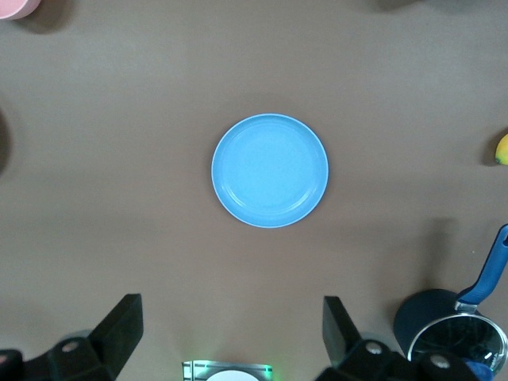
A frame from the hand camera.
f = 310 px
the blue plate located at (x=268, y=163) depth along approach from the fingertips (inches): 15
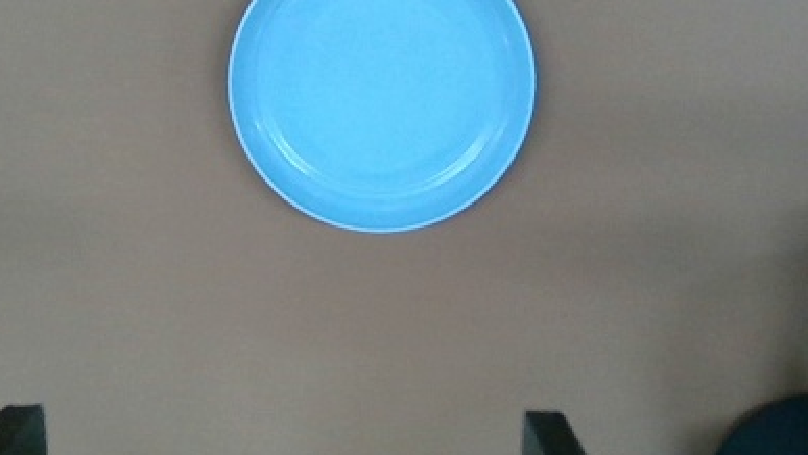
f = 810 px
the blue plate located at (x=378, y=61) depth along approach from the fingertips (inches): 15
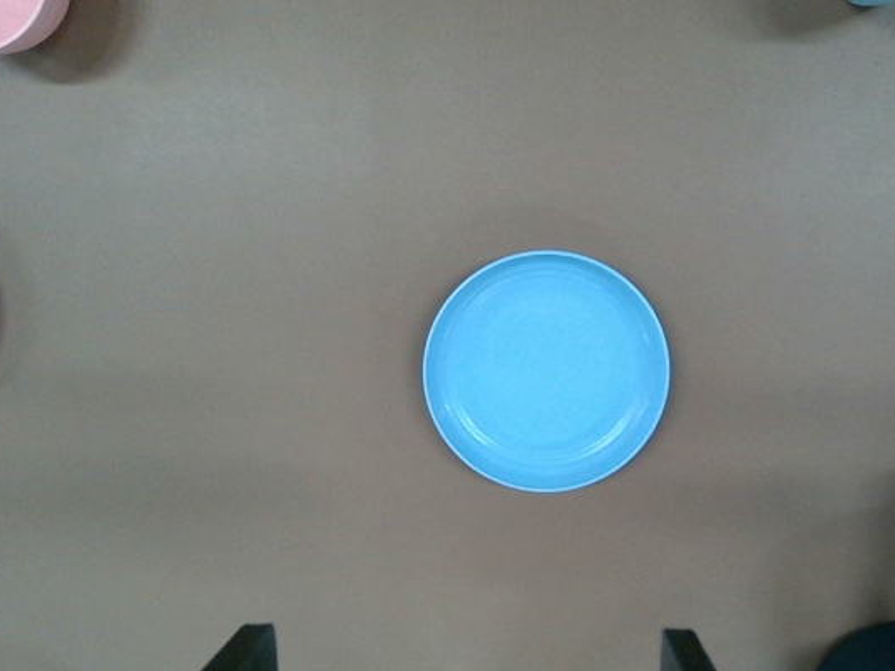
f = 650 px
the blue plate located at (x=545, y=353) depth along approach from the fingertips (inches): 15
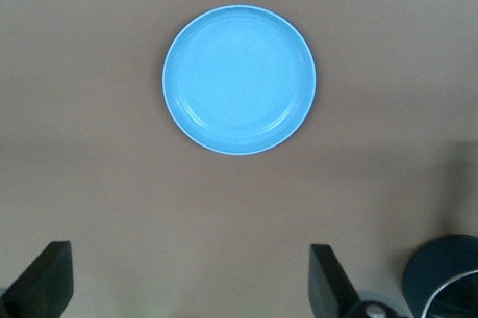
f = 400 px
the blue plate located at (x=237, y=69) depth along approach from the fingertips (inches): 15
